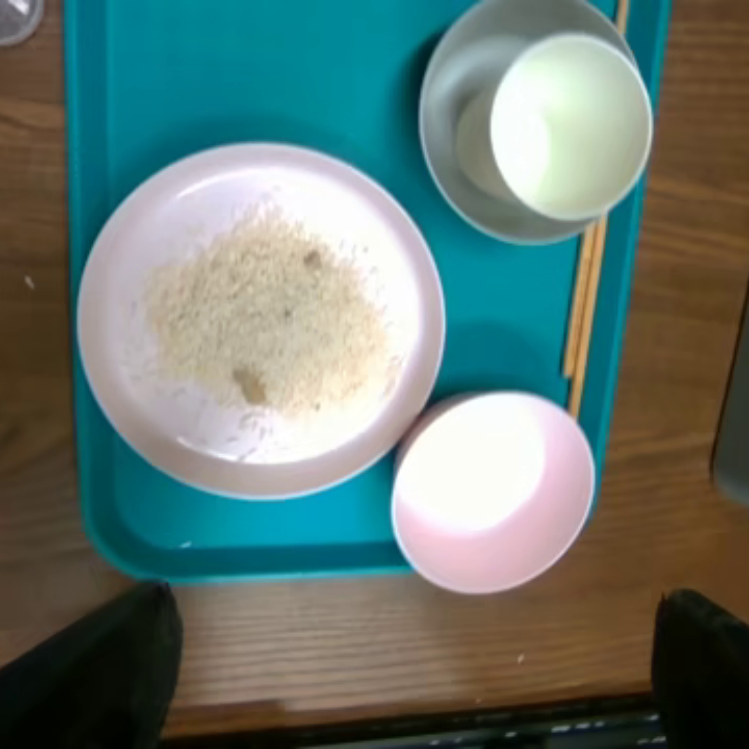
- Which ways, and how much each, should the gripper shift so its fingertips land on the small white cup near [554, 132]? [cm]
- The move that takes the tool tip to the small white cup near [554, 132], in its own frame, is 6.2 centimetres right, 3.6 centimetres up and 25.8 centimetres forward.
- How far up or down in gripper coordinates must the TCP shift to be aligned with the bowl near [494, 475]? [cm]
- The up/down offset of the bowl near [494, 475] from the tool axis, in the gripper's frame, is 16.9 centimetres down.
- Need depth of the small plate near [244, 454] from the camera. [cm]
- The small plate near [244, 454] lies at roughly 38.0 centimetres from the camera.
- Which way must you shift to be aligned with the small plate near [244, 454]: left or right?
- In the photo, the small plate near [244, 454] is found to the left of the gripper.
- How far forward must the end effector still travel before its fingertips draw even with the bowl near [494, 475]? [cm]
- The axial distance from the jaws to the bowl near [494, 475] is 28.1 centimetres.
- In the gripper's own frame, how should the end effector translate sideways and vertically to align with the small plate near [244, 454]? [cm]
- Aligning the claw with the small plate near [244, 454] in the gripper's frame takes 9.9 centimetres left and 13.4 centimetres down.
